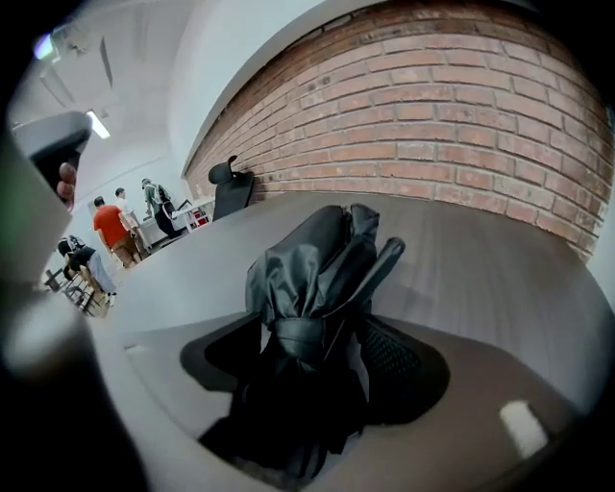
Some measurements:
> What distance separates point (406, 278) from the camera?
16 cm
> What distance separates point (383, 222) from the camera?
29 cm
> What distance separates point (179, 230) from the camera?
220 cm
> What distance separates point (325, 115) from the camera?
43 cm
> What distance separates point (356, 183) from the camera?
50 cm
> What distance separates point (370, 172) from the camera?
45 cm
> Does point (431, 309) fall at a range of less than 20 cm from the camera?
yes
